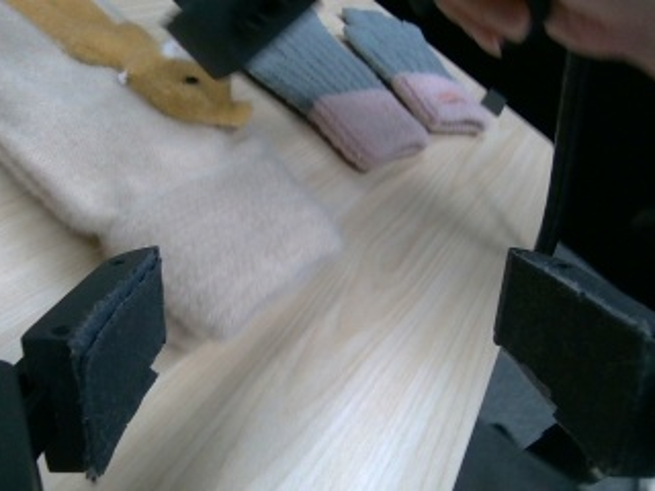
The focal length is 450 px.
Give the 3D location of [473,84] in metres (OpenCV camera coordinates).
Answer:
(0.141, -0.156, 0.442)

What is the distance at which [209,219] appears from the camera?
0.487 ft

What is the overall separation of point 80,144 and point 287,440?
12.3 cm

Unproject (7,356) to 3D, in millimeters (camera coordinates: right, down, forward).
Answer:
(-96, 33, 125)

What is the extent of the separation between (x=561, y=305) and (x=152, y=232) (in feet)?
0.362

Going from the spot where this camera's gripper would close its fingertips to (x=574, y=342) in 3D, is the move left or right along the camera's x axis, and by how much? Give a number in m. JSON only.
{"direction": "right", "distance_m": 0.042}

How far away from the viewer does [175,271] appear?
5.21 inches

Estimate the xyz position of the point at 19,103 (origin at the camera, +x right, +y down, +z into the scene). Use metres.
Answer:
(-0.104, -0.048, 0.142)

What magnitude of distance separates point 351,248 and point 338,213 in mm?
22

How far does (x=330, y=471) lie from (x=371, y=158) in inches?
6.39

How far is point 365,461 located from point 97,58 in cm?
18.3

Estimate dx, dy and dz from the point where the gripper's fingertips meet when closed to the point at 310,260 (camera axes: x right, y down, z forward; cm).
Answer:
(-0.7, -0.2, 4.6)

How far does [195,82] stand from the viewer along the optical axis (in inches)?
6.62

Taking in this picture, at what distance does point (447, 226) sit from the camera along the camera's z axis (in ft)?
0.901

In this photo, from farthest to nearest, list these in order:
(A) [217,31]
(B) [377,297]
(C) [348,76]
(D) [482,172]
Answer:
(D) [482,172] > (C) [348,76] > (B) [377,297] > (A) [217,31]

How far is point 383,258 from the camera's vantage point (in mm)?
230

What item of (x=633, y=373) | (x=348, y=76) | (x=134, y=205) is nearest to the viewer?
(x=633, y=373)

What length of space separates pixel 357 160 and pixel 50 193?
0.162 meters

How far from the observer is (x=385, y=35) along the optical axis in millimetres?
377

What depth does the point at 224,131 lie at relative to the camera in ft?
0.578

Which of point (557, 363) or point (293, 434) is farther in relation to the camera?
point (293, 434)

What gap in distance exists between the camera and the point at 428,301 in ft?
0.747

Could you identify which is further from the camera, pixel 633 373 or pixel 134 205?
pixel 134 205

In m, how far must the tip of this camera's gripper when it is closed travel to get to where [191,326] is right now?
0.050

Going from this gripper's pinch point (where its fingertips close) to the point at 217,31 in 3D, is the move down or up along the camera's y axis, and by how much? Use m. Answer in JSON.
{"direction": "up", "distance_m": 0.067}

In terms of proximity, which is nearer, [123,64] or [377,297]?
[123,64]

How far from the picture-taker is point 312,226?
0.167 meters
